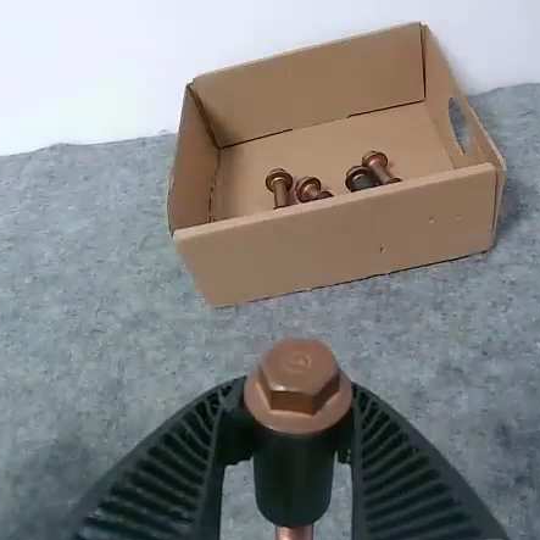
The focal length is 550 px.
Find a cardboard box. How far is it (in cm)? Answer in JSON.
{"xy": [305, 110], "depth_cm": 46.1}
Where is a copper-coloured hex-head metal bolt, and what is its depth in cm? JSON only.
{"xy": [376, 161], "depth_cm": 40.6}
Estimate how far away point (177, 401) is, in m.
0.32
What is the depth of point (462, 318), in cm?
32.4
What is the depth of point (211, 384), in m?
0.33
